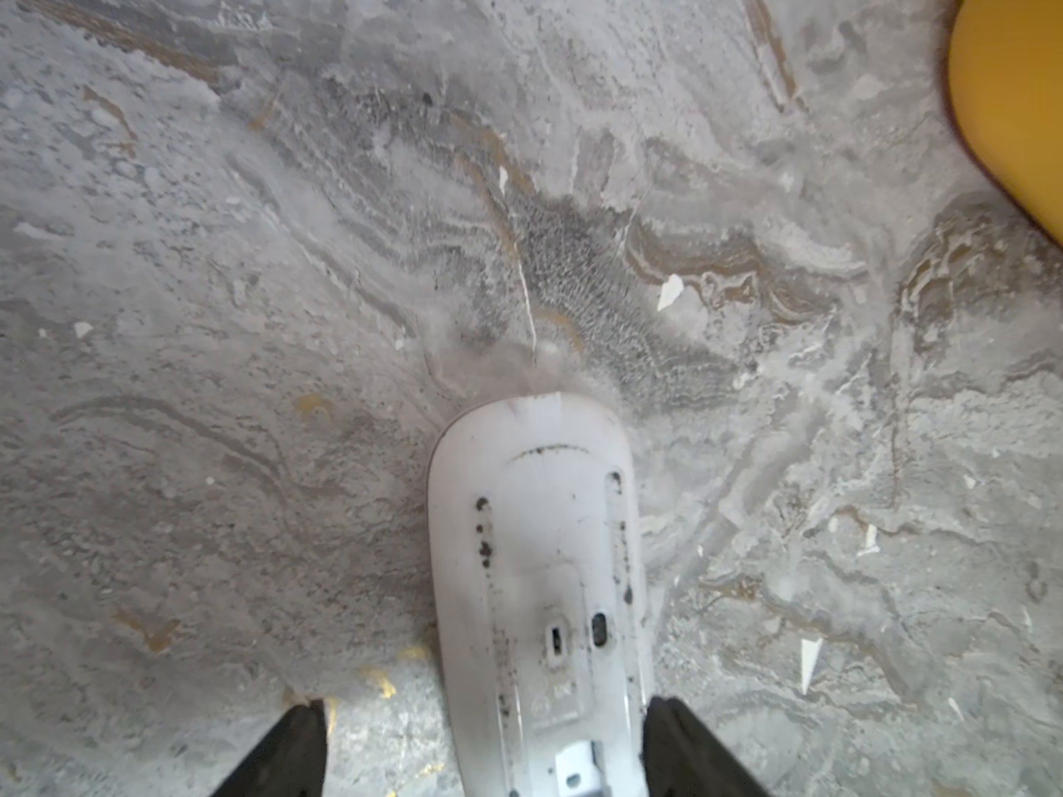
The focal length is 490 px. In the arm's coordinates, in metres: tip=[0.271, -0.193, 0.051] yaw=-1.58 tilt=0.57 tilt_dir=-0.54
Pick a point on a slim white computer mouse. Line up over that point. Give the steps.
Slim white computer mouse: at (539, 600)
Spot straight below the gripper: (461, 676)
Offset right in the image ≈ 0.017 m
Offset up in the image ≈ 0.016 m
Image right, in the arm's axes = (cos(yaw), sin(yaw)) = (cos(-1.58), sin(-1.58)) = (-0.009, -1.000)
Image up, in the arm's axes = (-sin(yaw), cos(yaw)) = (1.000, -0.009)
Move = offset right * image right + offset up * image up = 0.017 * (-0.009, -1.000) + 0.016 * (1.000, -0.009) = (0.016, -0.017) m
New position = tip + move = (0.271, -0.193) + (0.016, -0.017) = (0.287, -0.210) m
Length of the move = sqrt(0.016^2 + (-0.017)^2) = 0.023 m
Lined up before moving (within 0.02 m)? 0.023 >= 0.02, so no
